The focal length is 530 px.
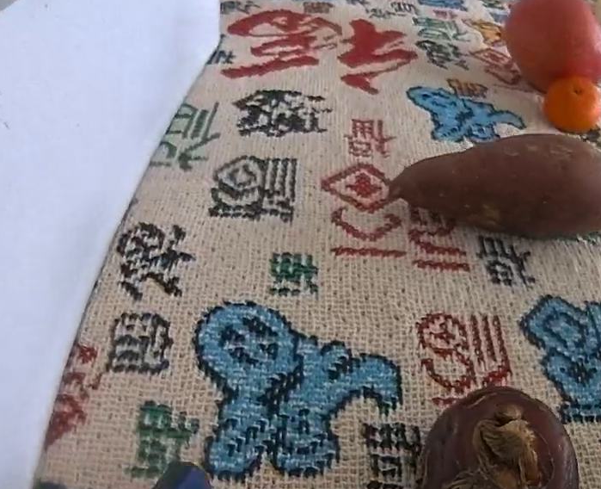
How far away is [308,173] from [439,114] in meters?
0.086

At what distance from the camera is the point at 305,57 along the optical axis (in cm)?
30.5

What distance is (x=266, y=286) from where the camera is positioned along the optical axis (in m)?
0.175

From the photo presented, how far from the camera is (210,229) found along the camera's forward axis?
19.5 cm

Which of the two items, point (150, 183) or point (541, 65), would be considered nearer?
point (150, 183)

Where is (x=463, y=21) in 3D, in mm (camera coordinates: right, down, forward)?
(116, -177, 374)

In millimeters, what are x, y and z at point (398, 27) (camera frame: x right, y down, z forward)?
(62, -154, 349)

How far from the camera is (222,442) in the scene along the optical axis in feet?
0.442

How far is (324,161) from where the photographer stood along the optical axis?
0.225m

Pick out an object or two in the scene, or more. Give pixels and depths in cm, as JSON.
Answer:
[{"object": "wrinkled brown fruit", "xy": [499, 471], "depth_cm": 10.5}]

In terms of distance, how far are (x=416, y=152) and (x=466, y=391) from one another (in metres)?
0.123

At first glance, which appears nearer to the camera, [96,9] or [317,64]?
[96,9]

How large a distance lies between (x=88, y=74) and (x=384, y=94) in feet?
0.538

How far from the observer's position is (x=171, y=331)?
0.162 meters

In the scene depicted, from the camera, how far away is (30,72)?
120 millimetres

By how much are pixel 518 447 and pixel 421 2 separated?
0.384m

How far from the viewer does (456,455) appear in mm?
110

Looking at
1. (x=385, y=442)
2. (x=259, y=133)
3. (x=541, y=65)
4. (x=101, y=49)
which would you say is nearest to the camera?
(x=385, y=442)
